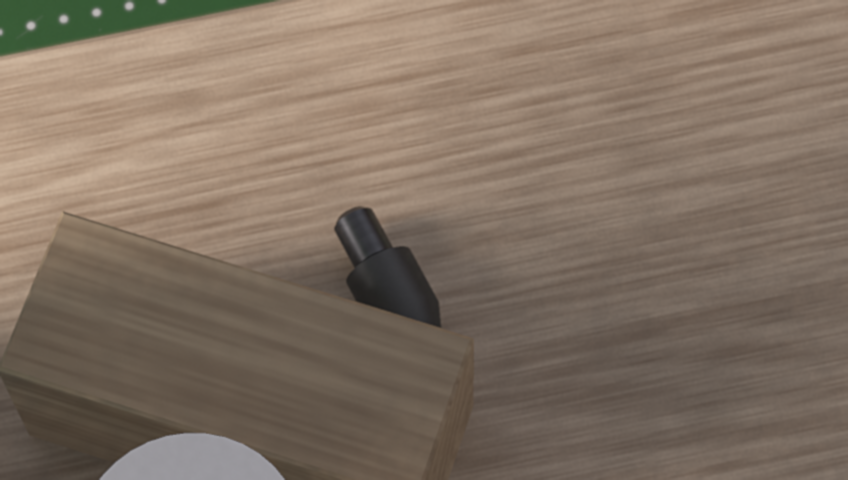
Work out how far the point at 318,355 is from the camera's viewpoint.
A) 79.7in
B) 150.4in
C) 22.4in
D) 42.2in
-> C
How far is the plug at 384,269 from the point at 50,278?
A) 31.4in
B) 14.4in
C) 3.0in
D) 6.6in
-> C
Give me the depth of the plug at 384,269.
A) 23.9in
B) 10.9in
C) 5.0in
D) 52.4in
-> A
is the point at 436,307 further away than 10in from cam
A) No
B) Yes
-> B
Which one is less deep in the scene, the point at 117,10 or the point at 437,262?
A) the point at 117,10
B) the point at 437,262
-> B
